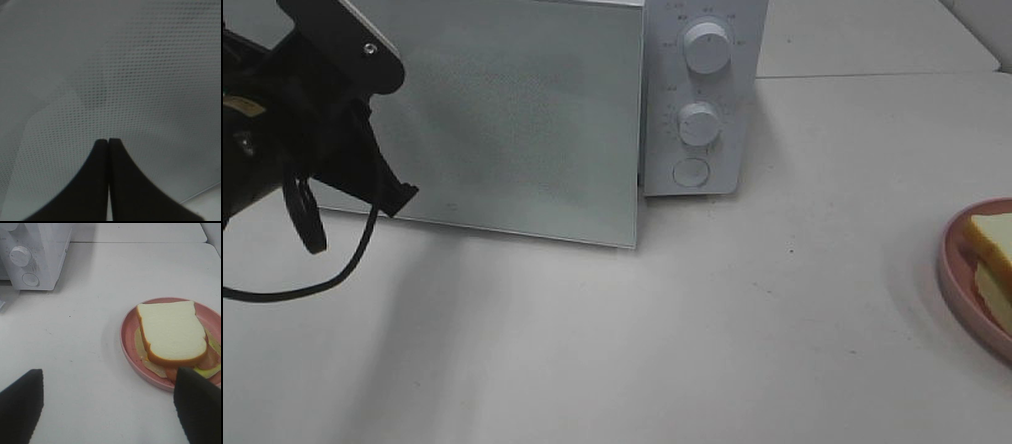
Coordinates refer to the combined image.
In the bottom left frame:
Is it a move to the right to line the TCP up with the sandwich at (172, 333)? Yes.
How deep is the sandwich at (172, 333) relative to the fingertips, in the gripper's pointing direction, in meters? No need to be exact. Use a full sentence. The fingertips would come level with the sandwich at (172, 333) after a forward move of 0.25 meters.
